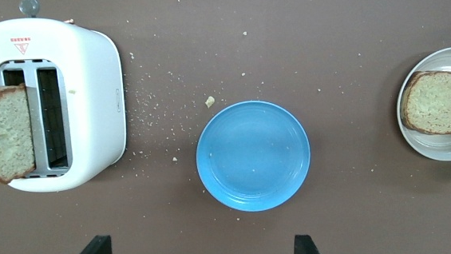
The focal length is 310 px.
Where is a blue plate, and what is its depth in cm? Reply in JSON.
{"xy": [254, 145], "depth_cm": 55.2}
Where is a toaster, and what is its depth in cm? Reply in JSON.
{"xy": [67, 65], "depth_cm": 37.4}
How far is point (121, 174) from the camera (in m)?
0.563
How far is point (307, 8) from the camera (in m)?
0.524
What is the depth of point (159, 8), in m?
0.520
